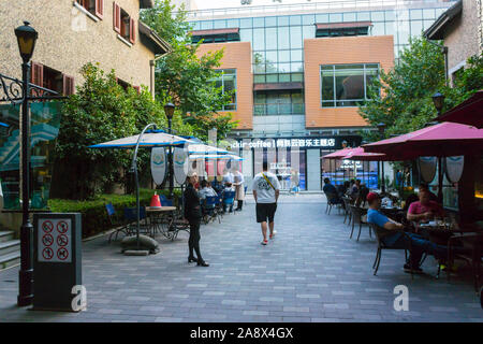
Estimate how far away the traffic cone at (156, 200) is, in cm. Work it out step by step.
Opposite edges: (155, 192), (155, 207)
Real size ≈ 37.8 cm
Size in the image = 207 - 192 = 15 px
Focal length ≈ 410 px
Depth = focal length * real size / size in the image = 410 * 37.8 / 15 = 1033.2 cm
